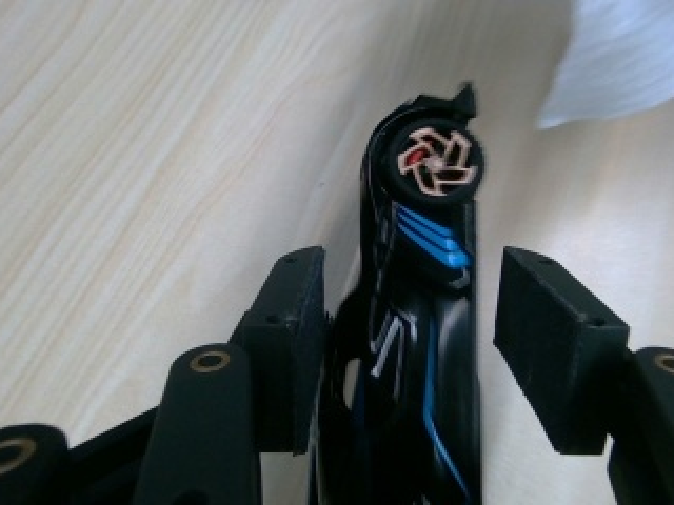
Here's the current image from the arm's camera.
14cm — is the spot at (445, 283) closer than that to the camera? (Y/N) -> Y
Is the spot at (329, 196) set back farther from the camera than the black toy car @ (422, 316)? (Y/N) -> Y
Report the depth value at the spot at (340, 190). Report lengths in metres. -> About 0.171m from the camera.
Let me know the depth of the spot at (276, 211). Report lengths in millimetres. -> The depth is 171mm.
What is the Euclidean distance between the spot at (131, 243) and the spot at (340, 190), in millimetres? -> roughly 79mm
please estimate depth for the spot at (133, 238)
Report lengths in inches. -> The camera is 6.8in from the spot at (133, 238).
